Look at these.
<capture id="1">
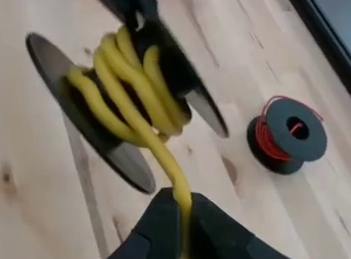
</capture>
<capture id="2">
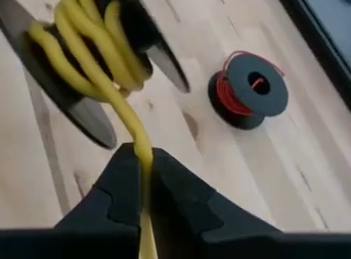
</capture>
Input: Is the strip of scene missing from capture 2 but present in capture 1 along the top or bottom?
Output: top
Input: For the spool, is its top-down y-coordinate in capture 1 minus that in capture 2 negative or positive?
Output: positive
